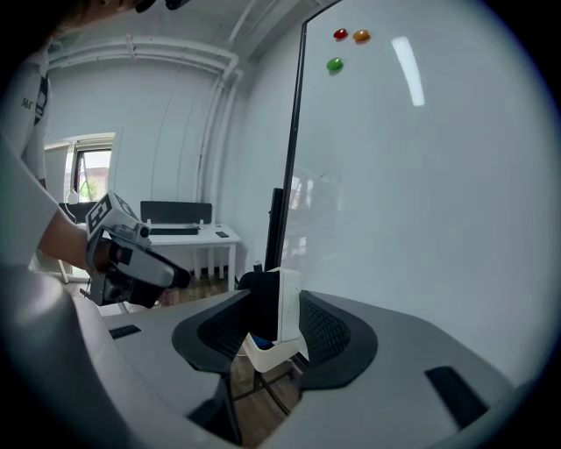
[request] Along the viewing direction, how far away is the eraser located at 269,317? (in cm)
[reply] Its depth is about 9.5 cm.
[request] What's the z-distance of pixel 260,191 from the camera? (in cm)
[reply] Looks like 103.1 cm.
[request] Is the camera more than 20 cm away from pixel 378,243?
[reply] nope
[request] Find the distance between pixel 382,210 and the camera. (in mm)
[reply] The camera is 112 mm from pixel 382,210.
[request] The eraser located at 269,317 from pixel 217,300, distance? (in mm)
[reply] Approximately 45 mm.
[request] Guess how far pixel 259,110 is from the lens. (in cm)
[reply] Depth: 108.6 cm.
